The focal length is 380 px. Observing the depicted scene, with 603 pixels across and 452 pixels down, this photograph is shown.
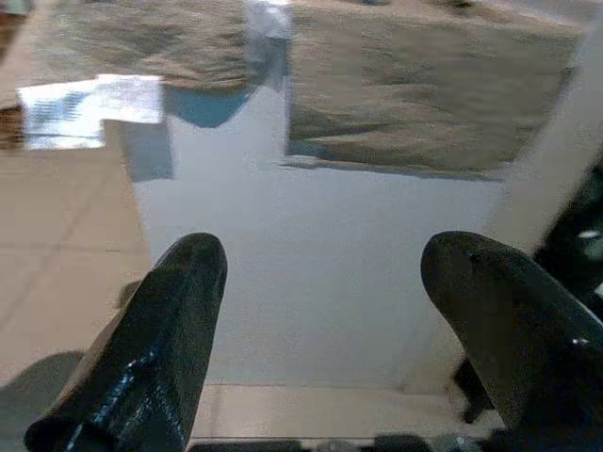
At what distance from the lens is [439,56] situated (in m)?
0.439

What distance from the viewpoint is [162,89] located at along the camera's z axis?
0.439 metres

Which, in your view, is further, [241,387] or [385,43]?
[241,387]

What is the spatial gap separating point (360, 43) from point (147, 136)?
29.1cm

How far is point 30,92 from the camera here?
1.264 ft

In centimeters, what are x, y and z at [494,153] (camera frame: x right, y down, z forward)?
(26.6, -9.5, 52.9)

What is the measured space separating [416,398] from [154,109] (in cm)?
83.0

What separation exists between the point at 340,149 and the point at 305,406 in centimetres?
61.4

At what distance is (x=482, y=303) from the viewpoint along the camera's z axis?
0.260 feet

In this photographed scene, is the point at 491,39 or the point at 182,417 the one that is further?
the point at 491,39

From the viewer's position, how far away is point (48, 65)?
0.397m

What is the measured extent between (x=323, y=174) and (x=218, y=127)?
0.159 metres

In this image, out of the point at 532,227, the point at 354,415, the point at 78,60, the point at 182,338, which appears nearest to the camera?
the point at 182,338

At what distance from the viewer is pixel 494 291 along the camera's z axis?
0.247ft

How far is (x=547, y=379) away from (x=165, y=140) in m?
0.514

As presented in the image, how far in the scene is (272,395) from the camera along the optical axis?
86.5cm

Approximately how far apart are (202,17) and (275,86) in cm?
11.0

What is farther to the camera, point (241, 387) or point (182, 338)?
point (241, 387)

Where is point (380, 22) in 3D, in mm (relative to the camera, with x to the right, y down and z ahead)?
(85, -217, 415)

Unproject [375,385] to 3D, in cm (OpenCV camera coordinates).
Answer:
(17.3, 38.8, 90.3)

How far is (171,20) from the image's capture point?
402mm

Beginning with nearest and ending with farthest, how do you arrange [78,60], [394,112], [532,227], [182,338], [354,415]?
[182,338] < [78,60] < [394,112] < [532,227] < [354,415]

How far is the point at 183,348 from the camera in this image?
0.226 feet
